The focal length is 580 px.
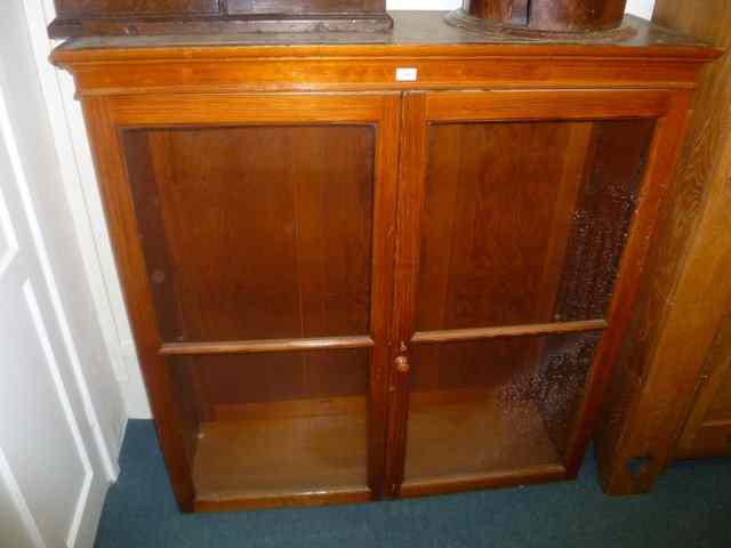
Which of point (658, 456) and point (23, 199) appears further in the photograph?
point (658, 456)

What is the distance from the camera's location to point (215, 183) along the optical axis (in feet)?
4.33

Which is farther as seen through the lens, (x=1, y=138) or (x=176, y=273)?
(x=176, y=273)

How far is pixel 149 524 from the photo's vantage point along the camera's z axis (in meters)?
1.54

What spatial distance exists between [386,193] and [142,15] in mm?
537

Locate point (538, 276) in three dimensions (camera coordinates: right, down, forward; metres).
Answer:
(0.47, 0.01, 1.56)

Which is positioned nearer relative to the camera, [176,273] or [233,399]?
[176,273]

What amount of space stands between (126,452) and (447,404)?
3.23 ft

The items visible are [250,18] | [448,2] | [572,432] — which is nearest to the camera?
[250,18]

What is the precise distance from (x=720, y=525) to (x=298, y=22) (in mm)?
1649

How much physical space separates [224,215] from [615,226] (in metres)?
0.90

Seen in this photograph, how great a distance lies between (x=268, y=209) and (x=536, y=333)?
698mm

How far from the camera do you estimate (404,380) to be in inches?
52.9

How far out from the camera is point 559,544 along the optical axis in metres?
1.52

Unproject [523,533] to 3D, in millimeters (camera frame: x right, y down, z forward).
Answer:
(423, 695, 1541)

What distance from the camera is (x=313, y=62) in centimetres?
96

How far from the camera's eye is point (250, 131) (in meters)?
1.26

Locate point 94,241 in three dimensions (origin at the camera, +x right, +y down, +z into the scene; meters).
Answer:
(-0.71, -0.08, 1.50)

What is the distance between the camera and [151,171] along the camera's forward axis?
126cm

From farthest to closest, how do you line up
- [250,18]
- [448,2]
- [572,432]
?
[572,432]
[448,2]
[250,18]

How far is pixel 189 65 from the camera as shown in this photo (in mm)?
949

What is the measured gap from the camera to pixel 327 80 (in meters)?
0.98

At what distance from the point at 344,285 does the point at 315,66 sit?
683mm
